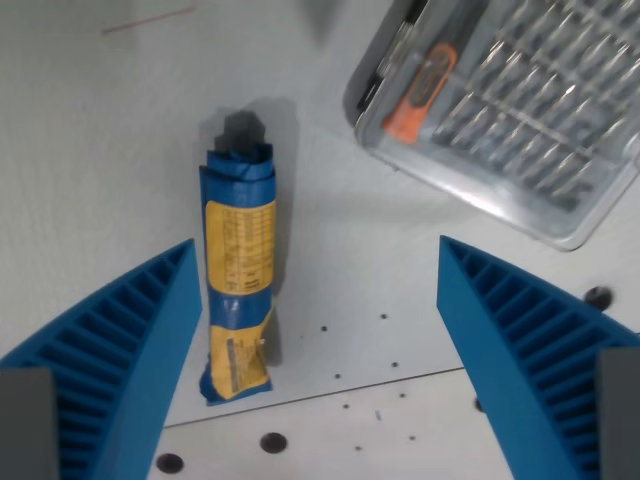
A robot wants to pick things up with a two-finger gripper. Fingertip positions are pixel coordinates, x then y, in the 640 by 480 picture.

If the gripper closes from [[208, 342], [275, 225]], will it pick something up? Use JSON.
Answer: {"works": false, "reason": "too_narrow"}

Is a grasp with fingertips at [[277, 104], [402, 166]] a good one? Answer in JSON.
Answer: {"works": false, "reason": "misses"}

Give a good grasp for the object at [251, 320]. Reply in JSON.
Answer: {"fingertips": [[190, 270], [293, 274]]}

